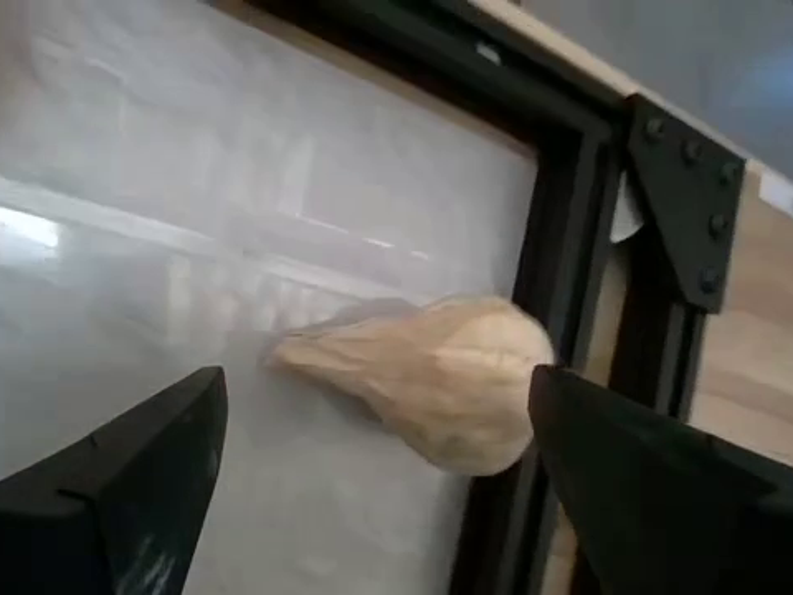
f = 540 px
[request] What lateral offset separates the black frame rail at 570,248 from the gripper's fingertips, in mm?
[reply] Roughly 62 mm to the right for the black frame rail at 570,248.
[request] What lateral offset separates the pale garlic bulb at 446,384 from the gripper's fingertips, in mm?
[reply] Roughly 14 mm to the right for the pale garlic bulb at 446,384.
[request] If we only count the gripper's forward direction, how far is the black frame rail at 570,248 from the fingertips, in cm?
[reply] 6.2 cm in the pointing direction.
